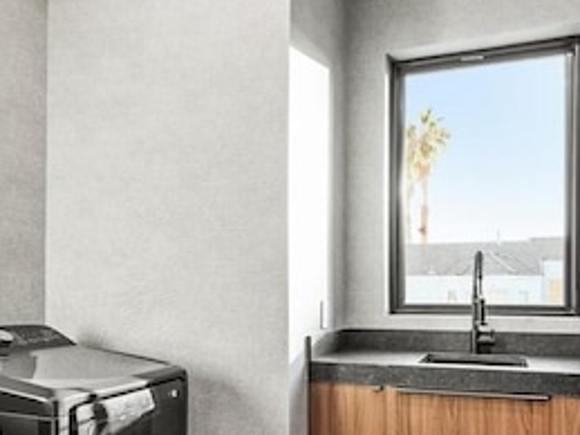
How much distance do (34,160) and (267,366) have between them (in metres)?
1.28

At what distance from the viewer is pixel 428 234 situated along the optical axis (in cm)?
287

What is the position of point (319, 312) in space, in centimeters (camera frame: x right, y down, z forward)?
(11, 39, 238)

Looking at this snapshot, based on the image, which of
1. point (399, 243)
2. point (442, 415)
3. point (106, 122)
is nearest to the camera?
point (442, 415)

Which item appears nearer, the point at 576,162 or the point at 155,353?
the point at 155,353

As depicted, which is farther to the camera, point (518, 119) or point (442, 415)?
point (518, 119)

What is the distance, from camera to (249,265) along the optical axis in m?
2.11

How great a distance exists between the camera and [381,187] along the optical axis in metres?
2.81

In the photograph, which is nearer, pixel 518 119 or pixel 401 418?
pixel 401 418

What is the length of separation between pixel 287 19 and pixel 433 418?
1.47 metres

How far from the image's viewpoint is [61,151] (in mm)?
2483

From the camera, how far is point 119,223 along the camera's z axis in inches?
92.1

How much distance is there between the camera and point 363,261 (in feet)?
9.14

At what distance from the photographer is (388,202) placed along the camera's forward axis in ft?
9.22

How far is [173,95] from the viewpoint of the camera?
90.6 inches

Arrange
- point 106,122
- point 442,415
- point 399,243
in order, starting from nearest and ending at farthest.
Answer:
point 442,415 < point 106,122 < point 399,243

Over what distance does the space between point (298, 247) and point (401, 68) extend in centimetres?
124

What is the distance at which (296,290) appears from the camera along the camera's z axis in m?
2.14

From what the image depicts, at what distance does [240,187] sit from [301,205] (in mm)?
236

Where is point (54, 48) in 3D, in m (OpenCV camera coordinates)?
(-0.98, -0.69, 2.55)

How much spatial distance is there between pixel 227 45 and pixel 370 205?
1001 millimetres

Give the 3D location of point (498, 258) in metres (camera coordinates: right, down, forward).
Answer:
(0.93, 0.20, 2.74)

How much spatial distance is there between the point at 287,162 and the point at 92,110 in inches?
34.6
